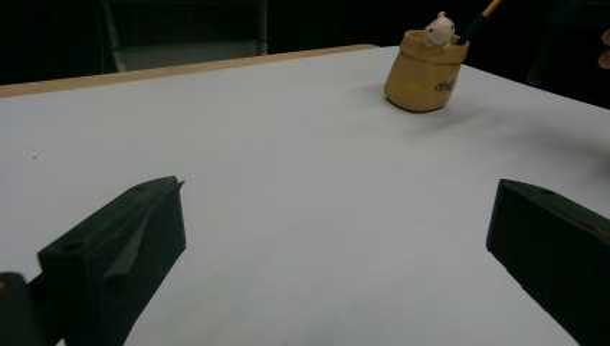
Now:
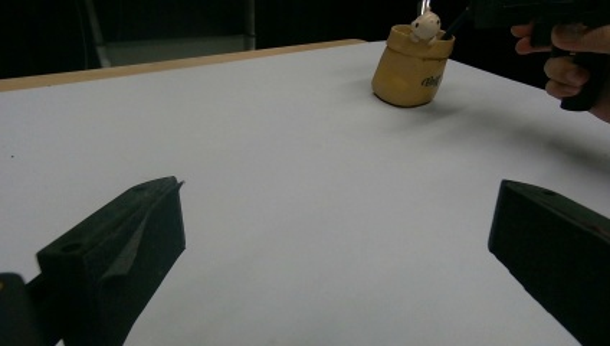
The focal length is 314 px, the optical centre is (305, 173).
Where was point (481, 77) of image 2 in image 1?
[495, 82]
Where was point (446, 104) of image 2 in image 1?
[460, 109]
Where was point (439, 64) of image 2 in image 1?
[453, 69]
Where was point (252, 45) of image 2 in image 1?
[264, 50]
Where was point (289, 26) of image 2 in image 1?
[301, 31]
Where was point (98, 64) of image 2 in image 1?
[114, 68]
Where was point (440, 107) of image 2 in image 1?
[454, 112]
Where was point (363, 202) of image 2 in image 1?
[374, 207]
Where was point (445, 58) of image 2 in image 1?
[459, 63]
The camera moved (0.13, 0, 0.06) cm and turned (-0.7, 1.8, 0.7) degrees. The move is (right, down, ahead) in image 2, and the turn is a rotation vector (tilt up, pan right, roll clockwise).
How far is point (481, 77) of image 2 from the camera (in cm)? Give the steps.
In image 1: (495, 82)
Lens distortion: small
With the camera's turn undone = (495, 82) rotated by (0.7, -1.8, -0.7) degrees = (481, 77)
Shift in x = 481 - 481 = 0 px, too small to triangulate
Depth by eye ≈ 51.0 cm
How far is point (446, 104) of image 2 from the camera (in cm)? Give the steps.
In image 1: (460, 109)
Lens distortion: small
With the camera's turn undone = (460, 109) rotated by (0.7, -1.8, -0.7) degrees = (447, 104)
Shift in x = 447 - 446 = 1 px, too small to triangulate
Depth by eye ≈ 40.2 cm
